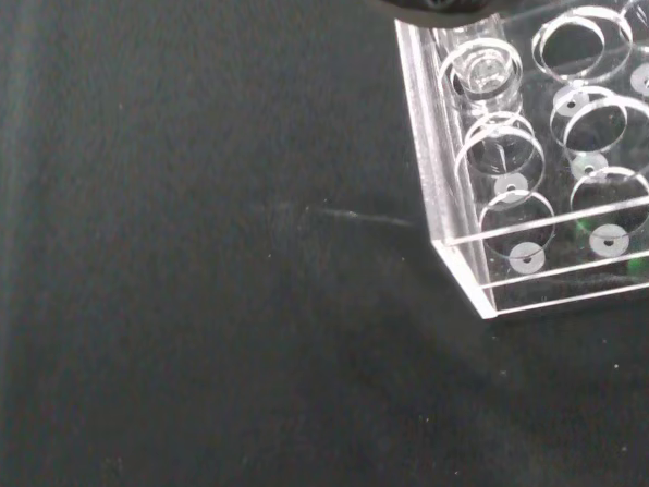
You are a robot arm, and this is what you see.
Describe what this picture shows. A clear plastic rack with round holes sits at the upper right on a dark, mostly bare surface, with part of a black object at the top edge.
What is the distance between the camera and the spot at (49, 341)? The camera is 27.5 cm from the spot at (49, 341).
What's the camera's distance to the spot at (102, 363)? That's 26.2 cm.
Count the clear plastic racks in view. One.
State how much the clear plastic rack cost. Can't tell from the photo.
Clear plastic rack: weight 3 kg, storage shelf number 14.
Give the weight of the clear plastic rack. The clear plastic rack weighs 3 kg.
